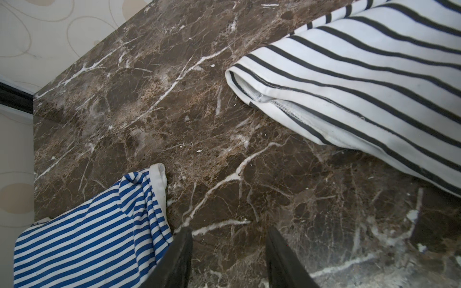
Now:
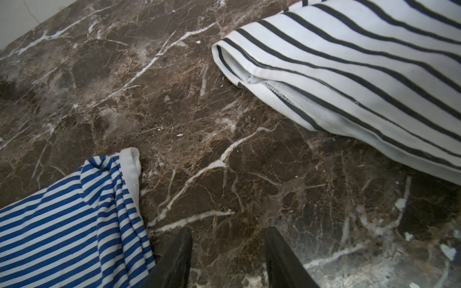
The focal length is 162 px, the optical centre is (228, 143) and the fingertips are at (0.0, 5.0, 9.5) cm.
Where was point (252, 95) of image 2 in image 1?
[263, 112]
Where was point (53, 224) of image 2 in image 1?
[98, 230]
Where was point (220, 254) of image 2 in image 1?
[238, 259]
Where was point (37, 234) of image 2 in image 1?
[86, 238]
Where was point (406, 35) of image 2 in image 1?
[412, 49]
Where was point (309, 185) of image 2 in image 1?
[319, 197]
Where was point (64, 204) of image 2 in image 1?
[106, 213]
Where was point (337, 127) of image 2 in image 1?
[344, 142]
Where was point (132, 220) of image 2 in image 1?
[162, 228]
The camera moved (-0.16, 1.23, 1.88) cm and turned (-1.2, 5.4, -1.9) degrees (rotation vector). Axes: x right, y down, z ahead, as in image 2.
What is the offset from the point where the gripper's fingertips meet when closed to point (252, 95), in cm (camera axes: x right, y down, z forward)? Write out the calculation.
Same point in image 1: (263, 112)
Lens distortion: small
With the camera's turn undone = (263, 112) rotated by (1.2, -5.4, 1.9) degrees = (248, 110)
Shift in y = 110 - 95 = 15 px
Pixels from centre = 110 - 143 = -33 px
Depth = (focal length × move down - pixels from centre × move ahead) / shift = (162 × 1.23 - (-33) × 1.88) / 15 = (199.26 - (-62.04)) / 15 = 261.3 / 15 = 17.4 cm
Right of the camera ≈ 2.6 cm
Down from the camera ≈ -4.9 cm
From the fingertips = (right, down, depth) - fingertips = (2.6, -4.9, 17.4) - (0.0, 5.0, 9.5) = (2.6, -9.9, 7.9) cm
If I closed now, would that point be between the fingertips? no
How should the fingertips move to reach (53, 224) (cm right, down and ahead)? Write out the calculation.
Same point in image 1: (98, 230)
Lens distortion: small
With the camera's turn undone = (98, 230) rotated by (1.2, -5.4, 1.9) degrees = (69, 228)
Shift in x = 69 - 53 = 16 px
Pixels from centre = 69 - 228 = -159 px
Depth = (focal length × move right - pixels from centre × move ahead) / shift = (162 × (-0.16) - (-159) × 1.88) / 16 = (-25.92 - (-298.92)) / 16 = 273 / 16 = 17.1 cm
Right of the camera ≈ -18.6 cm
Down from the camera ≈ 8.1 cm
From the fingertips = (right, down, depth) - fingertips = (-18.6, 8.1, 17.1) - (0.0, 5.0, 9.5) = (-18.6, 3.1, 7.6) cm
If I closed now, would that point be between the fingertips? no
